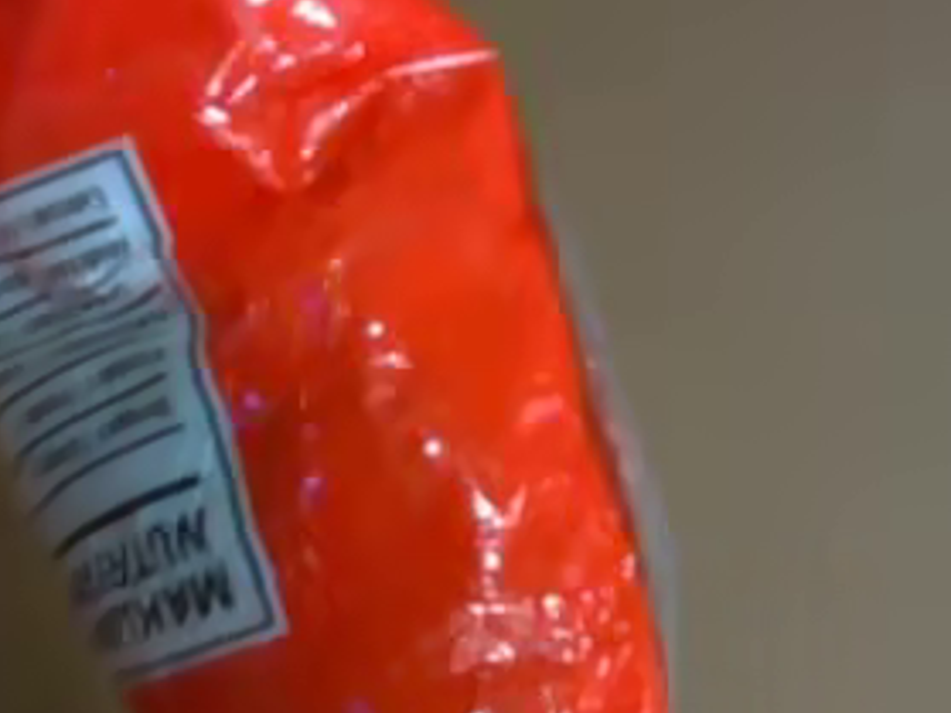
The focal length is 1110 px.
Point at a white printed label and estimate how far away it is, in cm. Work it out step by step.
Pixel: (97, 390)
Edge pixels: (17, 183), (190, 665)
Apparent size = √((190 − 17)² + (665 − 183)²) = 512 px
Physical size ≈ 3.0 cm
Distance = focal length × physical size / apparent size = 1110 × 3.0 / 512 = 6.5 cm
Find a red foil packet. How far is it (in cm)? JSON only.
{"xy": [349, 527], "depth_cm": 6.2}
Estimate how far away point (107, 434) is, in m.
0.063
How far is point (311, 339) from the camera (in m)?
0.063
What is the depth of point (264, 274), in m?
0.063
